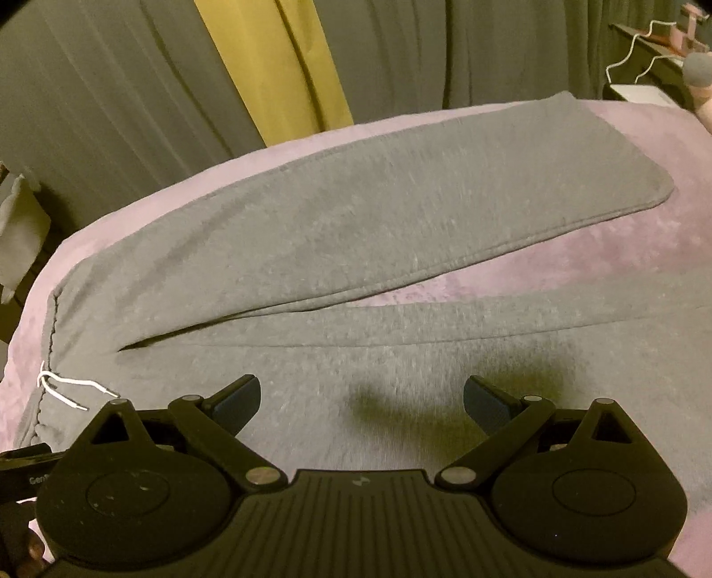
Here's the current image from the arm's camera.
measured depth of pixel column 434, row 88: 913 millimetres
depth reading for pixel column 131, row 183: 1044 millimetres
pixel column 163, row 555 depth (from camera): 32 millimetres
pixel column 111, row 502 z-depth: 39 millimetres
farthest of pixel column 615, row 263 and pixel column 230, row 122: Pixel column 230, row 122
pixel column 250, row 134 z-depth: 1000 millimetres
